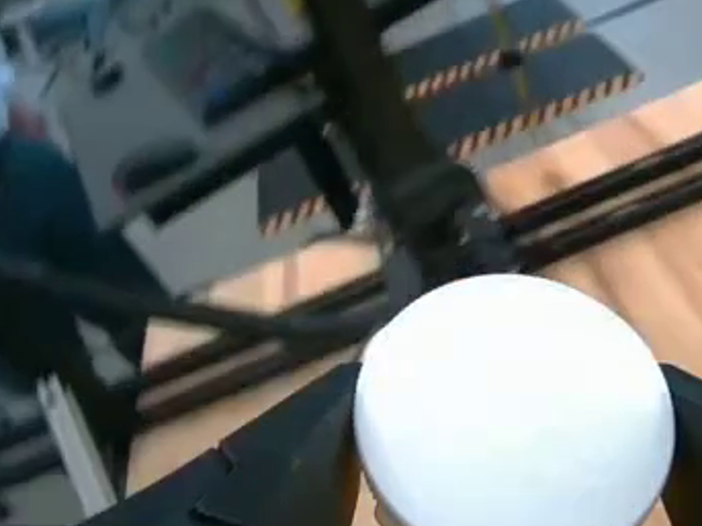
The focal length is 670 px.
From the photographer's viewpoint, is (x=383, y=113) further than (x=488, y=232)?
No

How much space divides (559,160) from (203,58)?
0.693 metres

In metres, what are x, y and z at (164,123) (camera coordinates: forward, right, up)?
(1.067, -0.278, 0.212)

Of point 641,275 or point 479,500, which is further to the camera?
point 641,275

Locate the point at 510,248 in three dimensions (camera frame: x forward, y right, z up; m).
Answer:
(0.635, 0.157, 0.014)

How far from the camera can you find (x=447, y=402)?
0.091 meters

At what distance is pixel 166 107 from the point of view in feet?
3.638

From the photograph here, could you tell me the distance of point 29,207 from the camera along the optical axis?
1.283m

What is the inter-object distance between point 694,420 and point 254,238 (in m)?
2.375

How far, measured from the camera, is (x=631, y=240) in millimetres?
607

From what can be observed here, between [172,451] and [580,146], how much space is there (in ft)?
1.777

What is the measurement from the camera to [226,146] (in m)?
0.958

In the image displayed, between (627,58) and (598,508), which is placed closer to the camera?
(598,508)

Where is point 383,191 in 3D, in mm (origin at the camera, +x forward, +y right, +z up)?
(553, 29, 59)

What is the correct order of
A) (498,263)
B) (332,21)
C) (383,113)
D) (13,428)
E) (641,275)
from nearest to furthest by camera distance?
(332,21) → (383,113) → (641,275) → (498,263) → (13,428)

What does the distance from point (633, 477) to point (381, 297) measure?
605 millimetres

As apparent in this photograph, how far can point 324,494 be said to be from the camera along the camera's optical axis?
82 millimetres

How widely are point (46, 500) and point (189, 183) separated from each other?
0.426 meters

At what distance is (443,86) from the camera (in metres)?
2.256

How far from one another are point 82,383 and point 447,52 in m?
2.037

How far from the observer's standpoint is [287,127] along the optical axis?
0.961 metres

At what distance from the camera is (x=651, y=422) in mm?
86

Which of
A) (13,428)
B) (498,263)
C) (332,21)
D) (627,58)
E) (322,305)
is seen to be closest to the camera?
(332,21)
